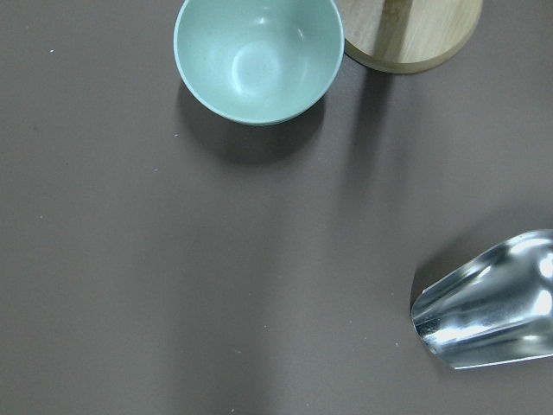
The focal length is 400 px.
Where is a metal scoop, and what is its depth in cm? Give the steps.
Pixel: (488, 303)
Endpoints: (479, 255), (496, 364)
Apparent span = √((496 - 479)² + (364 - 255)²) = 110 px
Real span ≈ 9.1 cm
Depth = focal length × real span / apparent span = 400 × 9.1 / 110 = 33.1 cm
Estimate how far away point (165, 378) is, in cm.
34.7
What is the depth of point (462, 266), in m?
0.333
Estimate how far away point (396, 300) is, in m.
0.349
